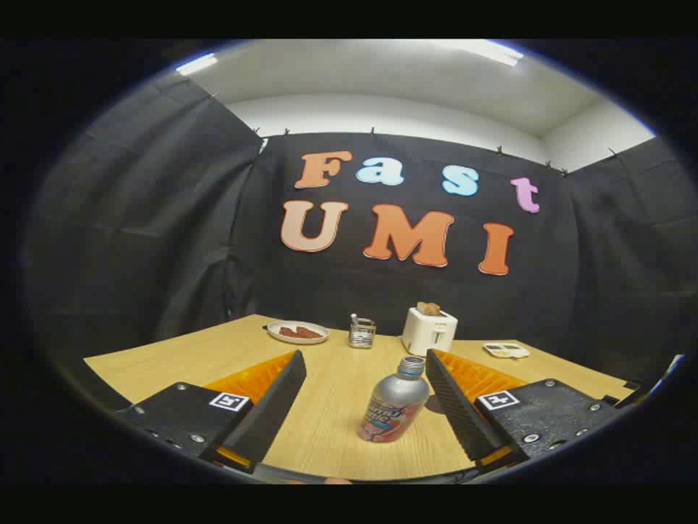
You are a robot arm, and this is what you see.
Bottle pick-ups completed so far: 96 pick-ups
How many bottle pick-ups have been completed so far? So far, 96 bottle pick-ups have been completed.
The bottle at 395,409 and the white toaster at 429,329: distance (cm)? 42.1 cm.
Give the 3D distance separating the desk at 332,415 and the small tray at 507,350. Answer in cm. 65.6 cm.
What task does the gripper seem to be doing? Reaching to grasp the bottle
How far away from the viewer does the desk at 332,415 sit (cm)? 31.7 cm.
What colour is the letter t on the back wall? Pink
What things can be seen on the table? Bottle, toaster with bread, glass container, plate of food, small white dish
Does the small tray at 507,350 lie beyond 100 cm of the camera? No.
